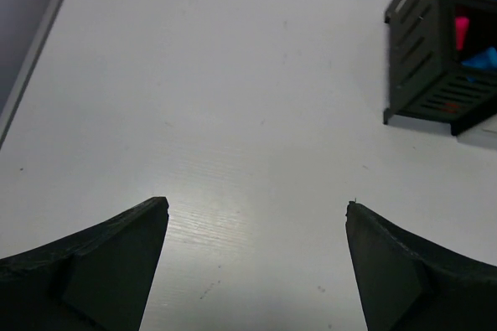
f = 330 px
Is the target, the black container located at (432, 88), left or right of where the fingers are?
Answer: right
Along the approach direction, how far is the black container past the fingertips, in m? No need to be exact. Just the number.
Answer: 0.22
